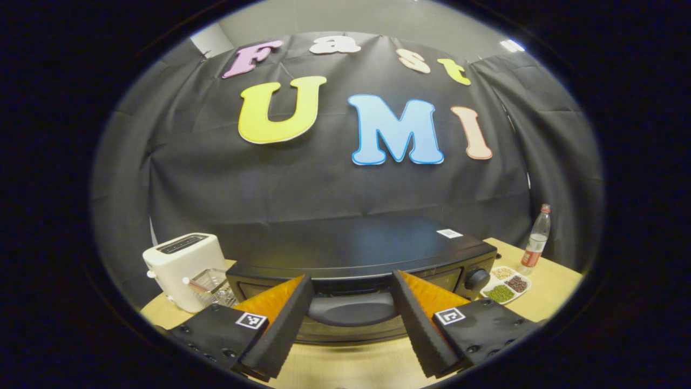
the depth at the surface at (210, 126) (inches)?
about 18.2 inches

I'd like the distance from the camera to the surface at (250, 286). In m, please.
about 0.147 metres

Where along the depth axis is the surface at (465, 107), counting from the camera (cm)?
about 59.2 centimetres

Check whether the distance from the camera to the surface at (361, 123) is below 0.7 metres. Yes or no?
yes

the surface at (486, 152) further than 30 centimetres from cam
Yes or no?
yes

